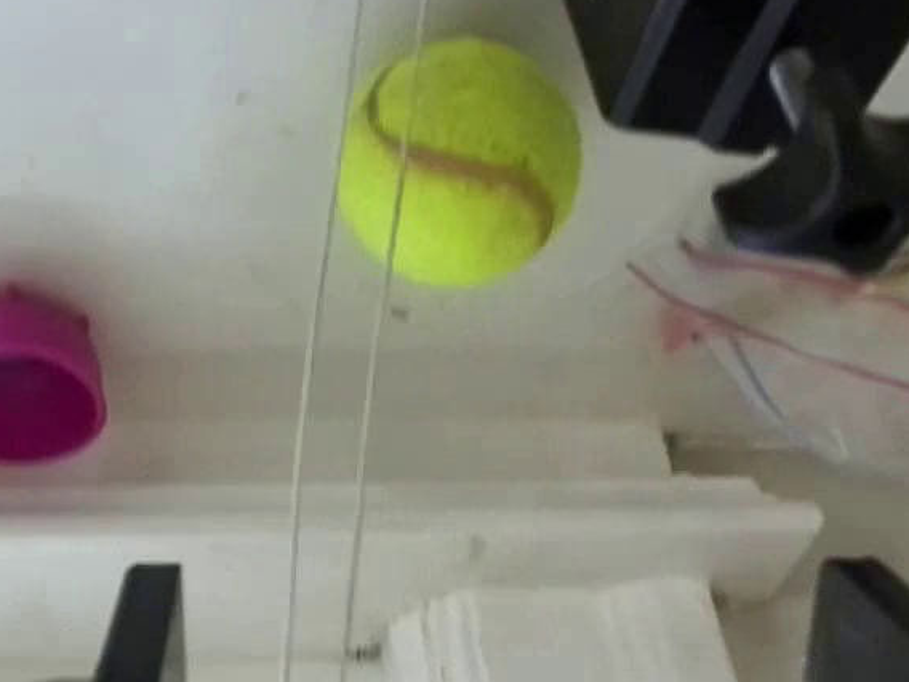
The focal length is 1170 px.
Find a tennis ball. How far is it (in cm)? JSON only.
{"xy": [493, 172], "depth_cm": 29.7}
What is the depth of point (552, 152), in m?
0.300
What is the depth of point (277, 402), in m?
0.439
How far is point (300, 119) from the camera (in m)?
0.339
